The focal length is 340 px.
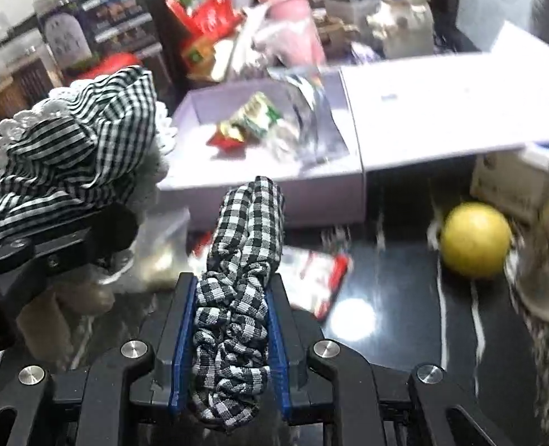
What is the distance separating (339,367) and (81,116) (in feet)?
0.401

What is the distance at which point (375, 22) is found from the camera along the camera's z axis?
0.506 meters

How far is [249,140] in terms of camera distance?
43.8 centimetres

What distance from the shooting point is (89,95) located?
4.62 inches

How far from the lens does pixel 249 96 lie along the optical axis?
460 millimetres

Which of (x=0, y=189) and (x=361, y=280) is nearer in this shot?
(x=0, y=189)

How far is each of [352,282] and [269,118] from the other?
0.864 feet

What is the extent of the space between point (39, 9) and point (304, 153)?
35.8 cm

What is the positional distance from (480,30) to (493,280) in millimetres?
681

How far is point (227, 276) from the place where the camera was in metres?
0.111

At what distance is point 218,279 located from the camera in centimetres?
11.1

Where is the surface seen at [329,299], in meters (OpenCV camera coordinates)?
(0.043, 0.058, 0.257)

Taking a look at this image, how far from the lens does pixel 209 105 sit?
47.6cm

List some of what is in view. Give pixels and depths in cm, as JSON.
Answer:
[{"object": "open box", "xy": [324, 204], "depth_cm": 30.3}]

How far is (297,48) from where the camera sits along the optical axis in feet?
1.537

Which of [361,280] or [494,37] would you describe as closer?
[361,280]

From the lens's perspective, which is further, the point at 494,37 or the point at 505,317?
the point at 494,37

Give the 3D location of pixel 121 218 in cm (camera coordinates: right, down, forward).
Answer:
(-6.0, -0.1, 12.6)
